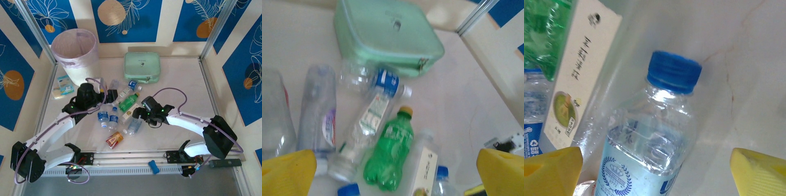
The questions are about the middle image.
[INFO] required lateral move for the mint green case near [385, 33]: left
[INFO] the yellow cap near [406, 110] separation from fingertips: 9 in
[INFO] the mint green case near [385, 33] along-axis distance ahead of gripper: 13 in
